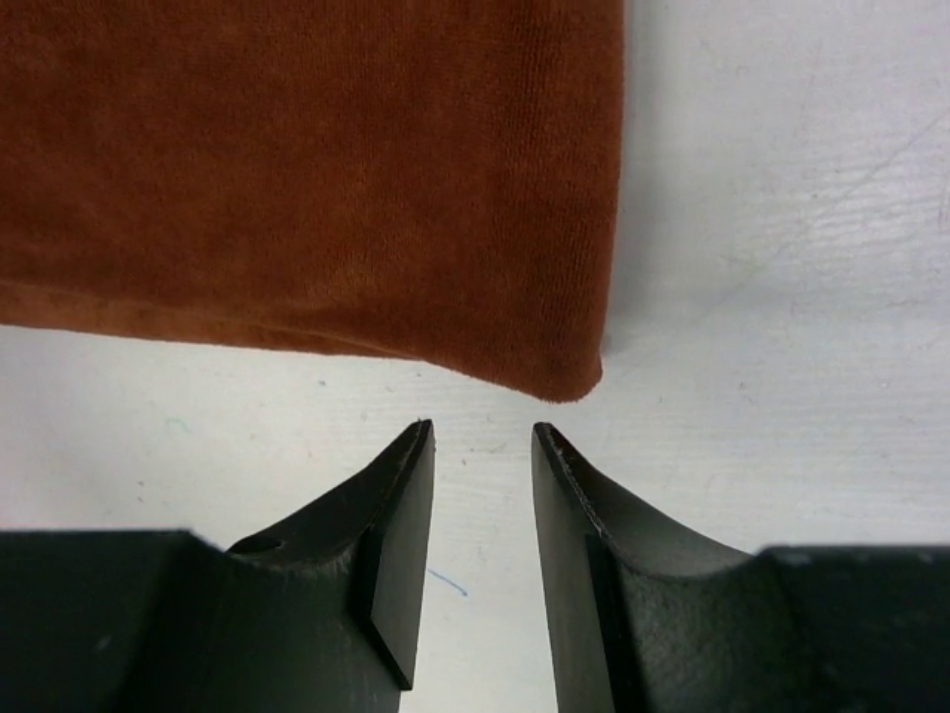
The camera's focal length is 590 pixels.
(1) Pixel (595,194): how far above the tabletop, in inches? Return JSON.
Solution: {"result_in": 0.8}
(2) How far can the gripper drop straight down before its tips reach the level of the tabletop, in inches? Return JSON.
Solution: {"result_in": 2.3}
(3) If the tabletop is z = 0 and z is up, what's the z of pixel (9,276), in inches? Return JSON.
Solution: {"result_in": 0.6}
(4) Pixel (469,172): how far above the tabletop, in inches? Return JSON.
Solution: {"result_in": 0.7}
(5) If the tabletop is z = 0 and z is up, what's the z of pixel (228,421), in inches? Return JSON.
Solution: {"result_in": 0.0}
